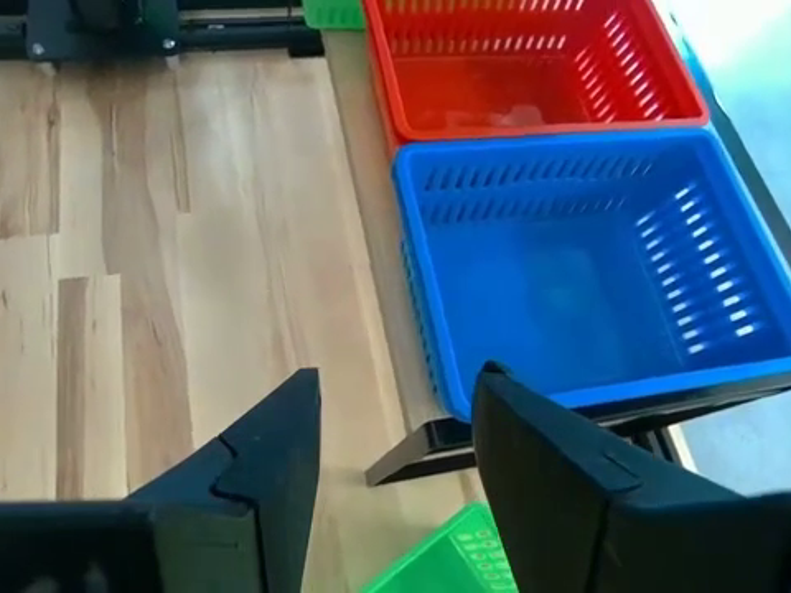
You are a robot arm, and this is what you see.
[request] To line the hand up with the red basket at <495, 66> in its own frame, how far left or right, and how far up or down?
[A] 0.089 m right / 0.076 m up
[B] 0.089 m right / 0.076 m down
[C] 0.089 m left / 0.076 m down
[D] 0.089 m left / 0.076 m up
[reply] [A]
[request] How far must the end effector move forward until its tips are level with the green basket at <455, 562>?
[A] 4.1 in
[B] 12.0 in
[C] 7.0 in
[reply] [C]
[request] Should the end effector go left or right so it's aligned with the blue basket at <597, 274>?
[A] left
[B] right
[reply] [B]
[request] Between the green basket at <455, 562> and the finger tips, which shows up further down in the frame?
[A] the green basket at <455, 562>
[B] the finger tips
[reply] [A]
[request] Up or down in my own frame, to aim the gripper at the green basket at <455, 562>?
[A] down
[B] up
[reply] [A]
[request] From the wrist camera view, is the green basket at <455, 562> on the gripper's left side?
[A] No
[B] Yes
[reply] [A]
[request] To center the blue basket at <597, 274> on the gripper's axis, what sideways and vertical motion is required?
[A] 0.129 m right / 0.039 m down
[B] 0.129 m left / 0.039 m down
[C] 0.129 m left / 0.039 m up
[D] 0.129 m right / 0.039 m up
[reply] [A]
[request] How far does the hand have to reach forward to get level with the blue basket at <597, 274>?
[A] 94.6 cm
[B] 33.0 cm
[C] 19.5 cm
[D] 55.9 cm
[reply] [C]
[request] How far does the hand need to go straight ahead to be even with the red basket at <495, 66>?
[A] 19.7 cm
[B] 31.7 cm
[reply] [B]
